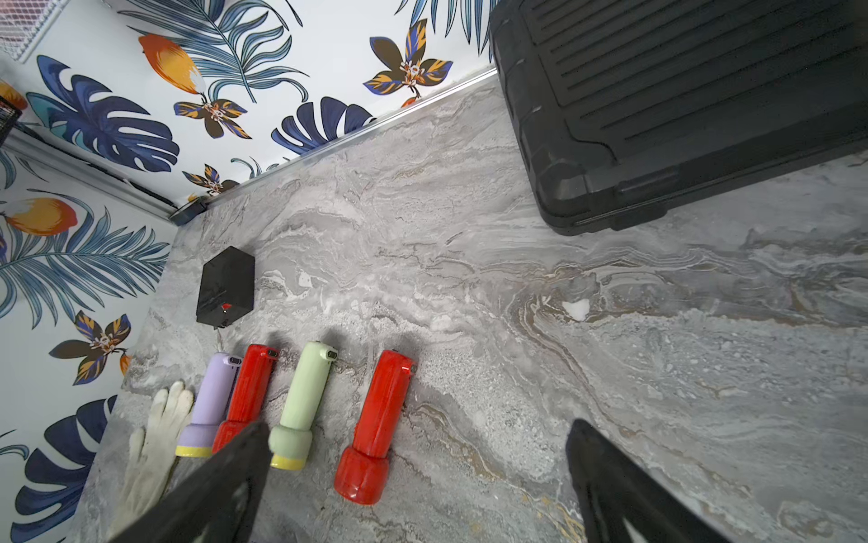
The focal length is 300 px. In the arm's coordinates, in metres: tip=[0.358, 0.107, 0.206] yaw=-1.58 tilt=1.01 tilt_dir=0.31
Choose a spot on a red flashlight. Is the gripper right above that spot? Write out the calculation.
Red flashlight: at (363, 468)
Where the gripper would land: (527, 437)
Error right in the picture ≈ -0.139 m
Error up in the picture ≈ -0.024 m
Picture right, in the arm's axes = (cos(yaw), sin(yaw)) = (cos(-1.58), sin(-1.58)) = (-0.009, -1.000)
Picture up, in the arm's axes = (-sin(yaw), cos(yaw)) = (1.000, -0.009)
Move = error right × picture right + error up × picture up = -0.139 × (-0.009, -1.000) + (-0.024) × (1.000, -0.009) = (-0.023, 0.139) m
Target = tip + move = (0.358, 0.107) + (-0.023, 0.139) = (0.335, 0.246) m
Length of the move = √((-0.023)² + 0.139²) = 0.141 m
Lined up (within 0.02 m)? 0.141 ≥ 0.02, so no
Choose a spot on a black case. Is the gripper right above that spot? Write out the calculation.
Black case: at (670, 102)
Where the gripper would land: (527, 437)
Error right in the picture ≈ 0.142 m
Error up in the picture ≈ 0.198 m
Picture right, in the arm's axes = (cos(yaw), sin(yaw)) = (cos(-1.58), sin(-1.58)) = (-0.009, -1.000)
Picture up, in the arm's axes = (-sin(yaw), cos(yaw)) = (1.000, -0.009)
Move = error right × picture right + error up × picture up = 0.142 × (-0.009, -1.000) + 0.198 × (1.000, -0.009) = (0.197, -0.144) m
Target = tip + move = (0.358, 0.107) + (0.197, -0.144) = (0.555, -0.037) m
Length of the move = √(0.197² + (-0.144)²) = 0.244 m
Lined up (within 0.02 m)? 0.244 ≥ 0.02, so no
